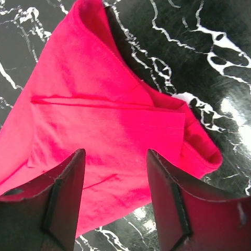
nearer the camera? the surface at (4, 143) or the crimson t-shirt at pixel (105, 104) The crimson t-shirt at pixel (105, 104).
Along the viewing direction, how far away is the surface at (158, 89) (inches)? Roughly 8.5 in.
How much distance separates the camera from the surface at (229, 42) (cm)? Roughly 18.1 cm.
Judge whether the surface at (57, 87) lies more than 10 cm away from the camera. Yes.
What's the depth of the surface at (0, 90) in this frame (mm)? Roughly 302 mm.
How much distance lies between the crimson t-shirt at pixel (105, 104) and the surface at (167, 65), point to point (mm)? Roughly 75 mm.
